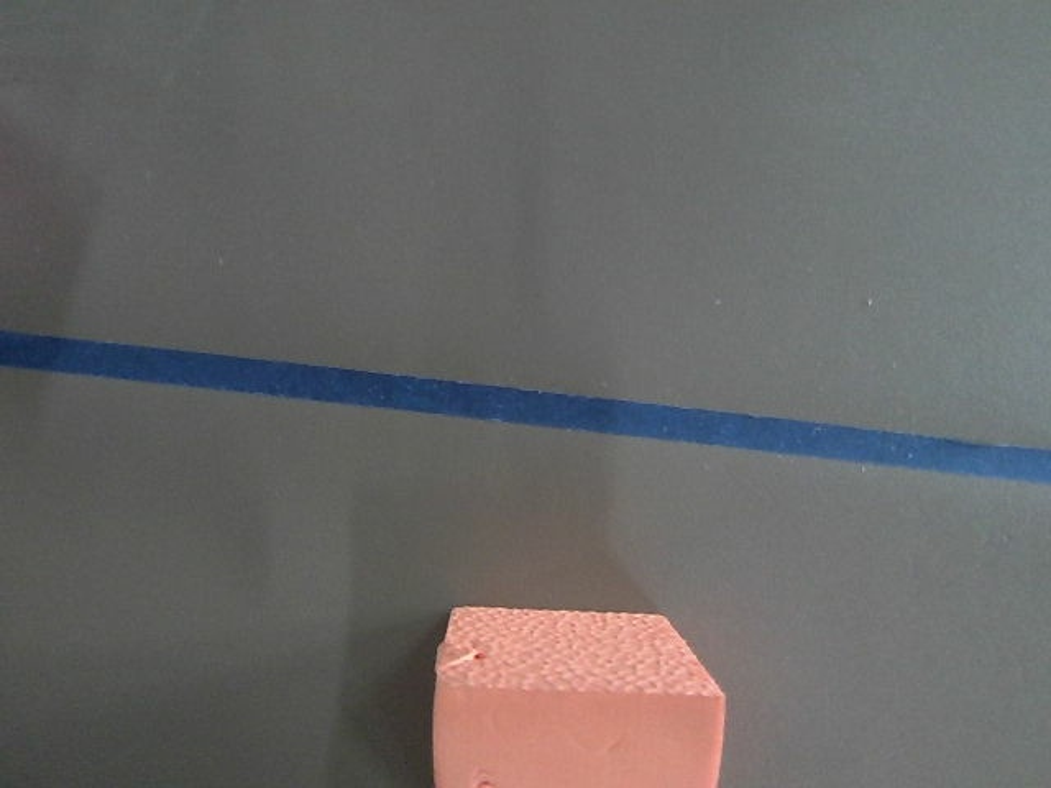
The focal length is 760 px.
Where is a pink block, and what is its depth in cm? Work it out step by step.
Location: (552, 698)
Edges: (436, 697), (723, 697)
Size in the image = 723 - 436 = 287 px
Physical size ~ 5.7 cm
Depth = focal length * physical size / size in the image = 760 * 5.7 / 287 = 15.1 cm
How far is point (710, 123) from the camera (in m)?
0.21
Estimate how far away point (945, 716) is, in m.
0.21
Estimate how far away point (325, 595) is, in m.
0.21
